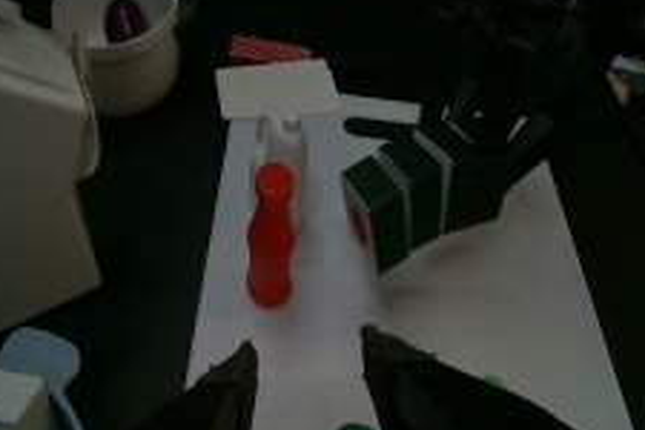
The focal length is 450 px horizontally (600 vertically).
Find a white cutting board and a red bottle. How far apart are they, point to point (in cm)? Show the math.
White cutting board: at (508, 299), depth ≈ 32.8 cm
Red bottle: at (270, 239), depth ≈ 27.3 cm
Gap across the image ≈ 17.3 cm
Depth gap = 32.8 − 27.3 = 5.5 cm
Distance = √(gap across the image² + depth gap²) = √(17.3² + 5.5²) = 18.2 cm
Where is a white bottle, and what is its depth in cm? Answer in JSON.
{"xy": [279, 136], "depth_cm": 30.2}
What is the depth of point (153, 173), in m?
0.365
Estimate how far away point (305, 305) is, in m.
0.315
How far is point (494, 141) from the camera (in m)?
0.268
